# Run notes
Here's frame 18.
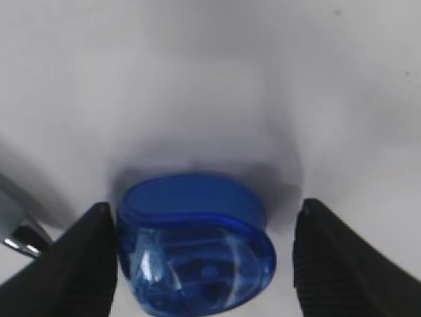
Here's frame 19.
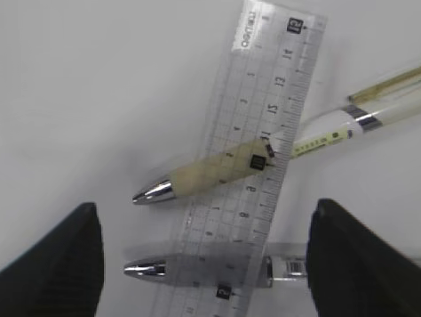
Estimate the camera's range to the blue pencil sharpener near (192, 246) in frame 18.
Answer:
Looks like 4.0 inches.
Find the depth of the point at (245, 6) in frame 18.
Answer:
Estimated at 3.7 inches.
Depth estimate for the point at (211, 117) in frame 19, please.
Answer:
6.6 inches from the camera.
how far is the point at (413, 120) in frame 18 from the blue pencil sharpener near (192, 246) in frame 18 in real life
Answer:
Around 2.5 inches, point to point.
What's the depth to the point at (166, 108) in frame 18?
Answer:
4.2 inches.
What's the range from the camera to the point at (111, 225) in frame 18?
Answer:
I'd say 4.4 inches.
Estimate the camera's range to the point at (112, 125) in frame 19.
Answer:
Depth: 6.6 inches.
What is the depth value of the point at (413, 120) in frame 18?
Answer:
Around 4.4 inches.
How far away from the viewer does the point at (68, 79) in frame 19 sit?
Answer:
Approximately 6.5 inches.
